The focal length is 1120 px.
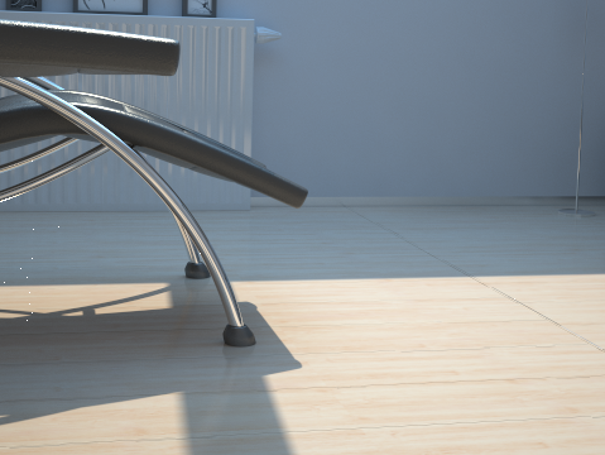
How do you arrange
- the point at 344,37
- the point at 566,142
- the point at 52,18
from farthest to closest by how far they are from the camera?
the point at 566,142, the point at 344,37, the point at 52,18

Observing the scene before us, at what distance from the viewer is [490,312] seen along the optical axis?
299 cm

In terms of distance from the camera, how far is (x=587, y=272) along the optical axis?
3574 mm

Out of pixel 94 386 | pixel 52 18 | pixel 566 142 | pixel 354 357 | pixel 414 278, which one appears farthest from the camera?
pixel 566 142

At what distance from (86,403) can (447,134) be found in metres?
3.11

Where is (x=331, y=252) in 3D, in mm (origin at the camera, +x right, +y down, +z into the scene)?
(99, 82, 3810)

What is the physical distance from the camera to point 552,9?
4996mm

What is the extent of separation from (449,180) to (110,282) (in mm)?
2180

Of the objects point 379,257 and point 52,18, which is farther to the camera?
point 52,18

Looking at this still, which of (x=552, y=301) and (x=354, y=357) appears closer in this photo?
(x=354, y=357)

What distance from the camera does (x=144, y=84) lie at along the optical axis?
453 cm

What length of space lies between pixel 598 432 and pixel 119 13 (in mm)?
3049

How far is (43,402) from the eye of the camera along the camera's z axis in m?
2.16

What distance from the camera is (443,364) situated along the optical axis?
248cm

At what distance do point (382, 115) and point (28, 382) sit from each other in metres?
2.88

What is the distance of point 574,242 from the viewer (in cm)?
415

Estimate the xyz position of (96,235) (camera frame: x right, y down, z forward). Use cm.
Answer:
(-73, 3, 401)

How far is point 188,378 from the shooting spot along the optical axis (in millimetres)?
2335

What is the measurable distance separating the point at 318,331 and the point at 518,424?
743 millimetres

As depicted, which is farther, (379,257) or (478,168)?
(478,168)

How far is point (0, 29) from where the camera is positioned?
1.52 metres

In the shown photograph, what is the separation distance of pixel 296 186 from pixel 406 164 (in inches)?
92.2

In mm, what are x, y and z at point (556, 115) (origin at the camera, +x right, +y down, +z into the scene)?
(1159, -511, 5079)
